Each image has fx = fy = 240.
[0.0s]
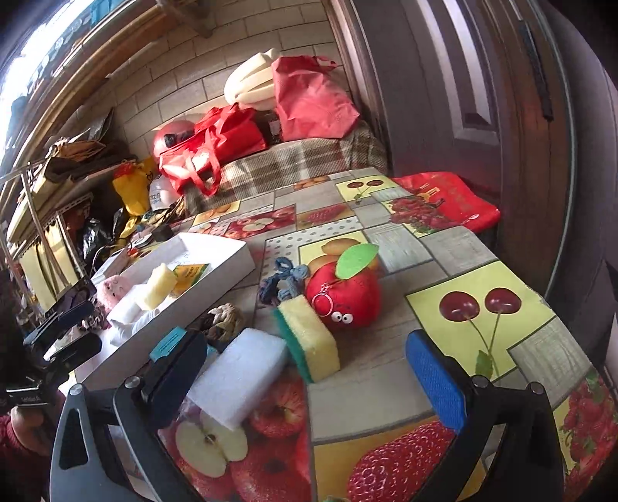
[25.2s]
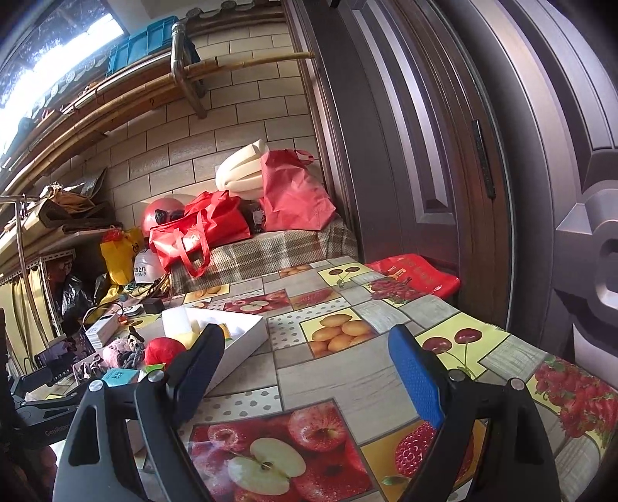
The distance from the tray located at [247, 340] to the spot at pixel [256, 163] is 730 mm.
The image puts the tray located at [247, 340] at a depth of 337 mm.
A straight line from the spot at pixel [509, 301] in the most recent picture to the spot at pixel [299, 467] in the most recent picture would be 424 mm long.
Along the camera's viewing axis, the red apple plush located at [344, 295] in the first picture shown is 182 mm out.
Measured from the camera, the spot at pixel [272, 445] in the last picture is 170 mm away.
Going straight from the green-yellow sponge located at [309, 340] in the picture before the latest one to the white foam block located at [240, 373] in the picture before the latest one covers 62 mm.
